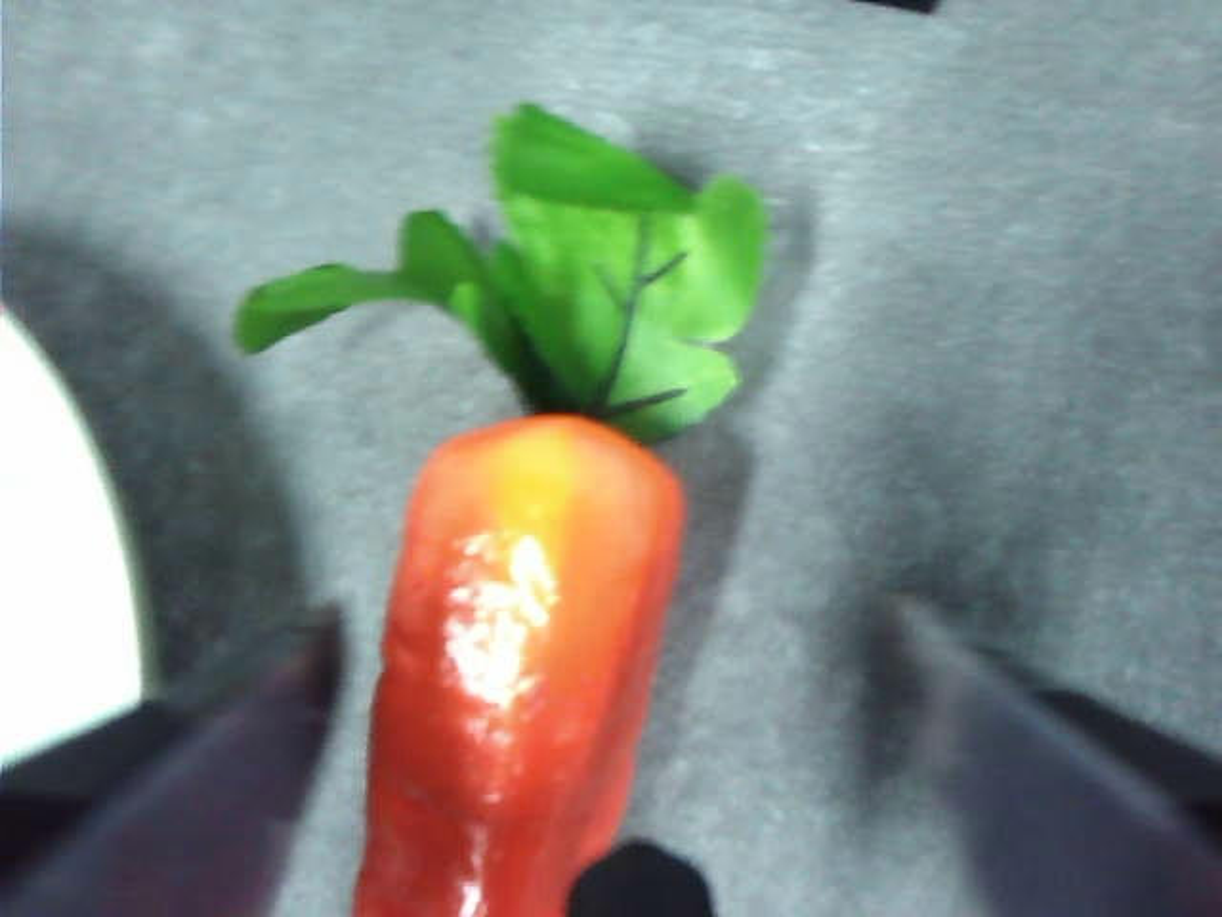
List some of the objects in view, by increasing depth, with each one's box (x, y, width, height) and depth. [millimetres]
1. orange toy carrot: [237, 107, 527, 810]; 104 mm
2. white plate: [0, 306, 147, 460]; 149 mm

